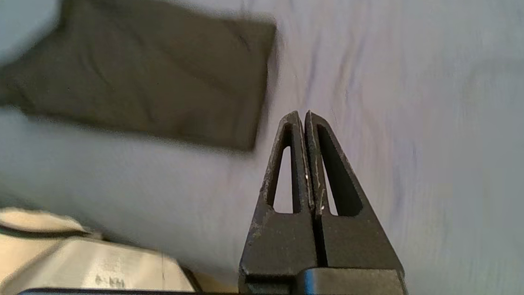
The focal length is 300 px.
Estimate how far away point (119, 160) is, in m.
0.39
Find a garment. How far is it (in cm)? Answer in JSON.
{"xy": [148, 67], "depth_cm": 42.2}
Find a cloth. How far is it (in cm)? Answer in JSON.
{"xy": [424, 42], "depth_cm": 48.0}
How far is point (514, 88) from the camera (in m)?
0.43
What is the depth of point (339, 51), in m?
0.47
